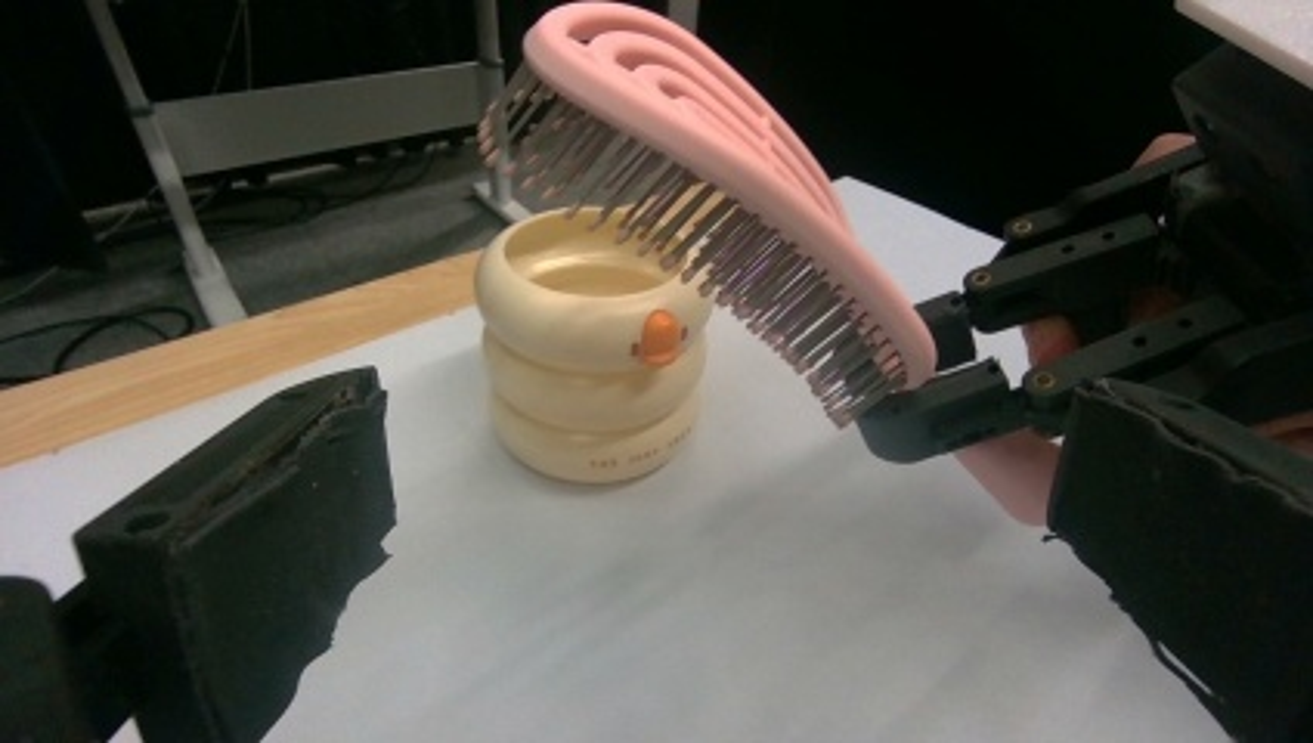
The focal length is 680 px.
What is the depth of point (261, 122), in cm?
144.4
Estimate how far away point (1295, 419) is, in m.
0.146
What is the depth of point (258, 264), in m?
1.618
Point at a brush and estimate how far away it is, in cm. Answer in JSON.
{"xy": [627, 128], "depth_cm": 10.7}
